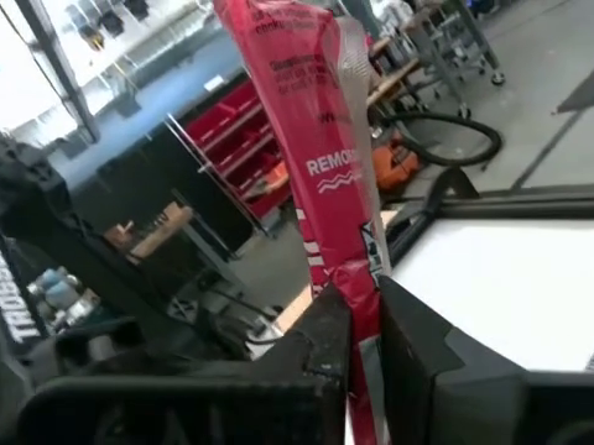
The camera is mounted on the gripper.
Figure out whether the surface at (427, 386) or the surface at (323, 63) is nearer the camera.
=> the surface at (427, 386)
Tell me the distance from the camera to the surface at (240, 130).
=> ~3.85 meters
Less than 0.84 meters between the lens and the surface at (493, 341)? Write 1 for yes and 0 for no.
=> 1
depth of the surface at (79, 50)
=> ~3.79 meters
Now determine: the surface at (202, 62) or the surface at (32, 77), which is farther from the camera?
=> the surface at (202, 62)
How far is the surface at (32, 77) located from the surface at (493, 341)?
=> ~4.08 meters
